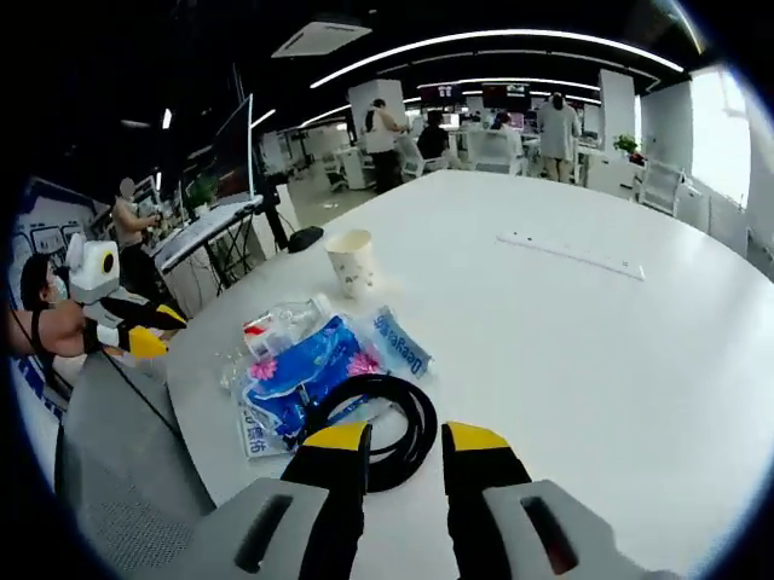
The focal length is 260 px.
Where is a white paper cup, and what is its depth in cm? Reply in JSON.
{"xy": [351, 253], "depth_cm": 30.5}
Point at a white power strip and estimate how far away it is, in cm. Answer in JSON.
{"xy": [573, 254], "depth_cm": 37.1}
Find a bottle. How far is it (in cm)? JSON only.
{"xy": [286, 323], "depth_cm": 27.0}
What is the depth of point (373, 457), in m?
0.185
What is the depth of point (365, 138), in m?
2.670
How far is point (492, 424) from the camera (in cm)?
19.2
